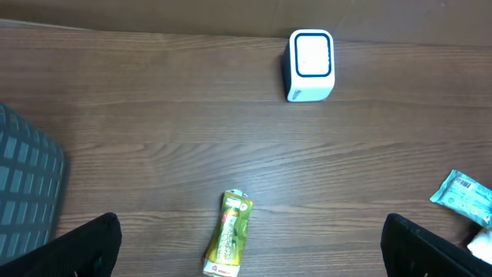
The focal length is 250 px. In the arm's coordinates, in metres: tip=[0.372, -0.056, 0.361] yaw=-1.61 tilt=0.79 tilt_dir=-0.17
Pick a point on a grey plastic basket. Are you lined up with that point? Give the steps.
Grey plastic basket: at (34, 166)
Where the gripper would land if lowered vertically: (218, 224)
Offset right in the image ≈ -0.252 m
Offset up in the image ≈ 0.070 m
Image right, in the arm's axes = (cos(yaw), sin(yaw)) = (cos(-1.61), sin(-1.61)) = (-0.039, -0.999)
Image up, in the arm's axes = (-sin(yaw), cos(yaw)) = (0.999, -0.039)
Move = offset right × image right + offset up × image up = -0.252 × (-0.039, -0.999) + 0.070 × (0.999, -0.039) = (0.080, 0.249) m
New position = tip + move = (0.372, -0.056) + (0.080, 0.249) = (0.452, 0.193) m
Distance to move = √(0.080² + 0.249²) = 0.262 m
Lined up (within 0.02 m)? 0.262 ≥ 0.02, so no
